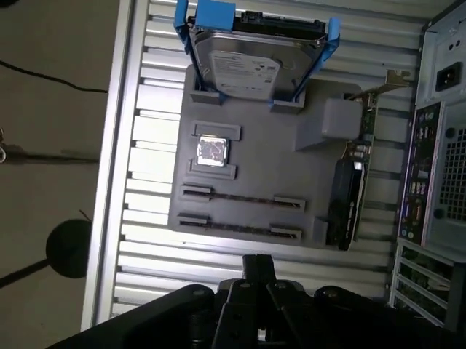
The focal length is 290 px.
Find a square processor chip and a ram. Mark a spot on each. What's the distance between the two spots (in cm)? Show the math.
Square processor chip: pixel (213, 149), depth ≈ 34.0 cm
Ram: pixel (242, 198), depth ≈ 35.1 cm
Gap across the image ≈ 6.7 cm
Depth gap = 35.1 − 34.0 = 1.1 cm
Straight-line distance = √(gap across the image² + depth gap²) = √(6.7² + 1.1²) = 6.8 cm
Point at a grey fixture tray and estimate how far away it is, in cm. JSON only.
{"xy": [269, 163], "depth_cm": 35.1}
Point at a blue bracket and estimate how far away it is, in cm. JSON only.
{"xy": [215, 14], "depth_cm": 19.7}
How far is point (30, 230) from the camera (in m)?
1.169
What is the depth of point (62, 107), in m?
1.159
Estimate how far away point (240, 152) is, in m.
0.351
